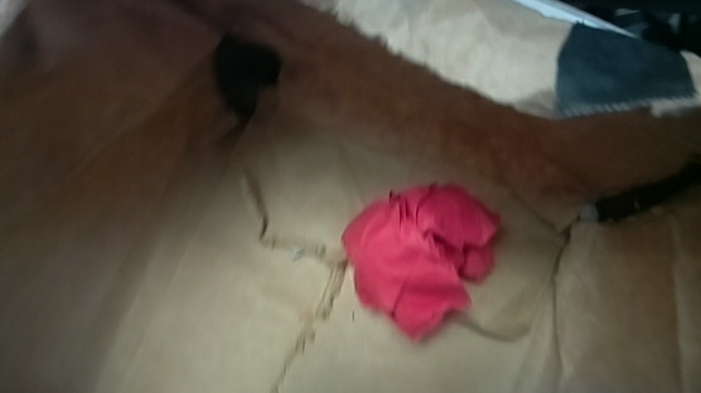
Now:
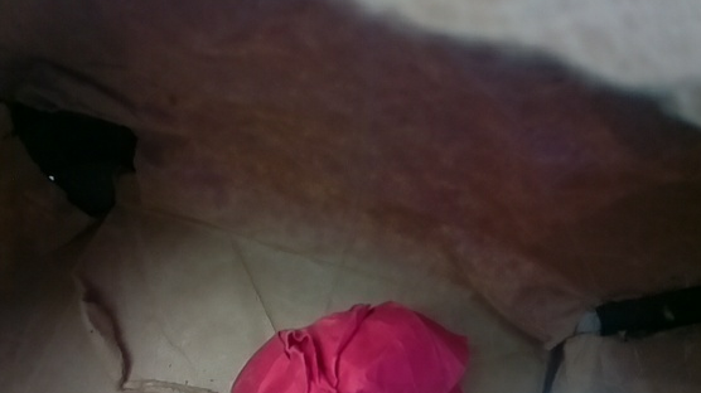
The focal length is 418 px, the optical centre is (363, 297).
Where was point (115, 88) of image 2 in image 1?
[286, 29]
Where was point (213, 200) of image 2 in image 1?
[329, 110]
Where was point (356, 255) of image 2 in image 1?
[427, 157]
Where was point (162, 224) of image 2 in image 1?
[289, 126]
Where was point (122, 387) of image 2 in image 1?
[262, 238]
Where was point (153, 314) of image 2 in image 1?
[282, 190]
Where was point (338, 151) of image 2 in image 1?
[425, 79]
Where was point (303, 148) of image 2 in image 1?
[400, 75]
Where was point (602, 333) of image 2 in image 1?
[598, 221]
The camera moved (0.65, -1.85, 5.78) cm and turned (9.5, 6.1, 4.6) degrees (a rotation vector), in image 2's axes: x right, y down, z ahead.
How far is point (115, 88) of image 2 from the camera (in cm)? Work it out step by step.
Match in image 1: (286, 29)
Lens distortion: too large to triangulate
Depth ≈ 8.4 cm
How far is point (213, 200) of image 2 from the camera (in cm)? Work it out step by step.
Match in image 1: (329, 110)
Lens distortion: small
Without the rotation = (329, 110) rotated by (-9.5, -6.1, -4.6) degrees = (275, 191)
Shift in x = 275 - 213 = 62 px
Pixels from centre = 275 - 363 = -88 px
Depth = (focal length × move right - pixels from centre × move ahead) / shift = (418 × 0.65 - (-88) × 5.78) / 62 = (271.7 - (-508.64)) / 62 = 780.34 / 62 = 12.6 cm
